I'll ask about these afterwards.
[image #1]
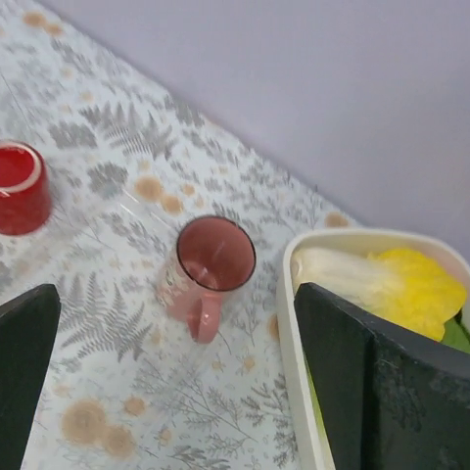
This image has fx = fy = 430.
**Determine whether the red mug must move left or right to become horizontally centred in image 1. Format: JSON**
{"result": "right"}

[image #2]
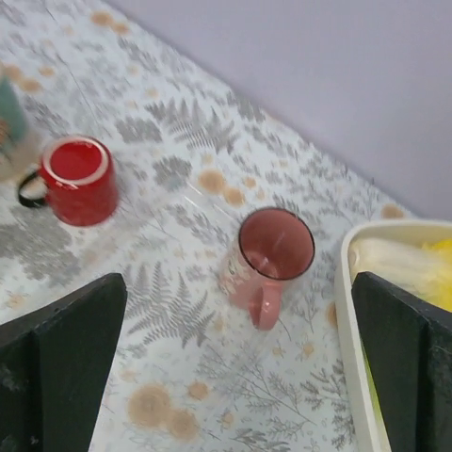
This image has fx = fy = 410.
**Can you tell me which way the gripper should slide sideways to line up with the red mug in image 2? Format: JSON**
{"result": "left"}

